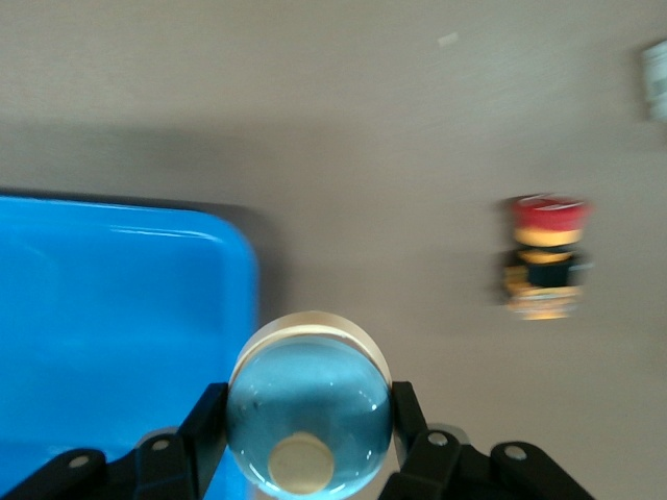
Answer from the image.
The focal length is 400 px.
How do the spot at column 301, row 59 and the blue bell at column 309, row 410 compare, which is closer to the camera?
For the spot at column 301, row 59 versus the blue bell at column 309, row 410, closer to the camera is the blue bell at column 309, row 410.
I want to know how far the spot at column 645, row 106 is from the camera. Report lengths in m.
The spot at column 645, row 106 is at a depth of 0.244 m.
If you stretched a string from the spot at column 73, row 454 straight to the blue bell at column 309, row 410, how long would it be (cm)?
The 3D distance between the spot at column 73, row 454 and the blue bell at column 309, row 410 comes to 6.3 cm.
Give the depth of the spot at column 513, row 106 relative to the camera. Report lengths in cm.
The range from the camera to the spot at column 513, row 106 is 24.4 cm.
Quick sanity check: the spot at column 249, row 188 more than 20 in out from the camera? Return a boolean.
false
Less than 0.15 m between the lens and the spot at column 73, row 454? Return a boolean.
true
